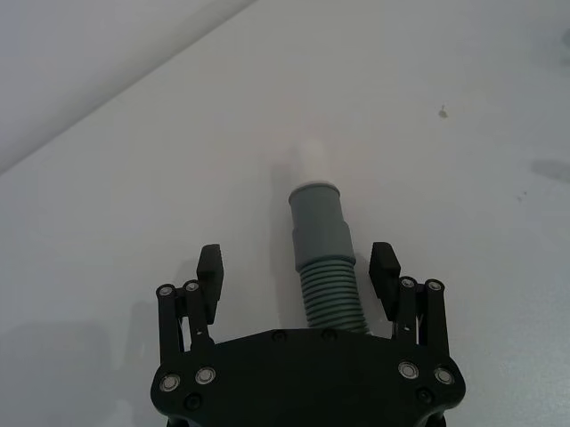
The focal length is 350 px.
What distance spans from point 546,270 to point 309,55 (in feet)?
0.613

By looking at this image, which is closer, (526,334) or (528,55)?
(526,334)

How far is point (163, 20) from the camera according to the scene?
262 mm

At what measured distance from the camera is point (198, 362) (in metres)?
0.104

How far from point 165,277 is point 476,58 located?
0.236 metres

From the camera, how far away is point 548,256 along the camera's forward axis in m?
0.165

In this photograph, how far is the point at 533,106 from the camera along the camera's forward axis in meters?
0.207

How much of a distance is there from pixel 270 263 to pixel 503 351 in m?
0.113

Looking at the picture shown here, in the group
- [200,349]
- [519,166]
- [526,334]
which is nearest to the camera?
[200,349]

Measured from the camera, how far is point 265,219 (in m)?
0.200

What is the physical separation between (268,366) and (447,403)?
4.9 centimetres

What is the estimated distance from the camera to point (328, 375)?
0.318 ft

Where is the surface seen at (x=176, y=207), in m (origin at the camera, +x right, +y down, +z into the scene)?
(-0.064, -0.004, 0.210)

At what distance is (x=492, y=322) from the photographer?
15.3 cm

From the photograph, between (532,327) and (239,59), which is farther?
(239,59)

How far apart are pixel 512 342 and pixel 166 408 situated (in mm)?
141

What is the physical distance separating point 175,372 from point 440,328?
0.297 feet

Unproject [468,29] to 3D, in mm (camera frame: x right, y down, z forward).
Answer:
(126, -127, 237)

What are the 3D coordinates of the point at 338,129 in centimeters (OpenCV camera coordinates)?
(3.2, -5.1, 20.7)

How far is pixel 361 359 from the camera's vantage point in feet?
0.334

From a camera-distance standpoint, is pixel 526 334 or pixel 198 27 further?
pixel 198 27

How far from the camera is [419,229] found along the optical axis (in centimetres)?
17.5

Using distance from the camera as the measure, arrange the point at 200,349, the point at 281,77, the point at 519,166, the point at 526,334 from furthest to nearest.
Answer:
the point at 281,77 > the point at 519,166 > the point at 526,334 > the point at 200,349
